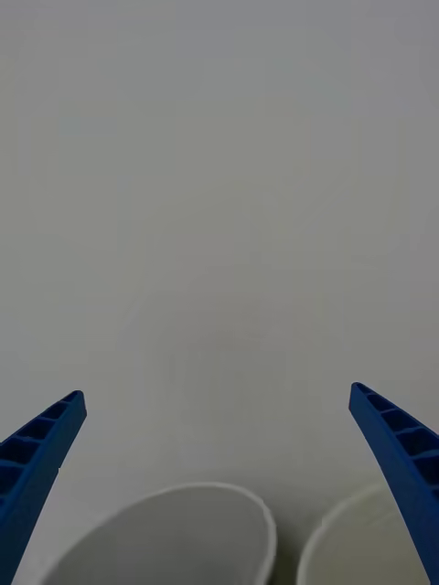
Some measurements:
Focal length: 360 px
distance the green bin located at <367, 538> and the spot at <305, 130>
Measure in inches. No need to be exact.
~14 inches
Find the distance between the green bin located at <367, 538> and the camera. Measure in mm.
~276 millimeters
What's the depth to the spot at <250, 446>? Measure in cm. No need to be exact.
~37 centimeters
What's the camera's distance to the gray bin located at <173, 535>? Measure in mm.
~365 millimeters
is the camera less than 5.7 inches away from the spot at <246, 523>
nope
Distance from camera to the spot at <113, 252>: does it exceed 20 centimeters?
yep
